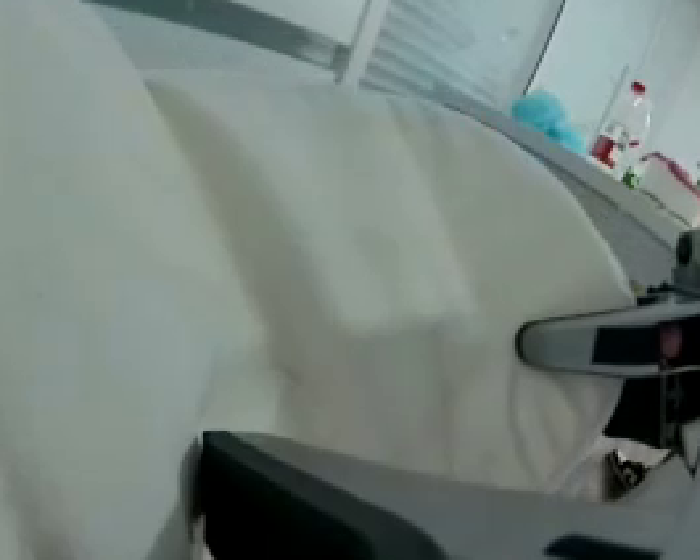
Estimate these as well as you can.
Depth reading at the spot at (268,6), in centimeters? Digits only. 29.5
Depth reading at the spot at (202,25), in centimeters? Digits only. 26.9
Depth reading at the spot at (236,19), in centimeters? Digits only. 28.5
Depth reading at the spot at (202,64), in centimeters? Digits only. 28.6
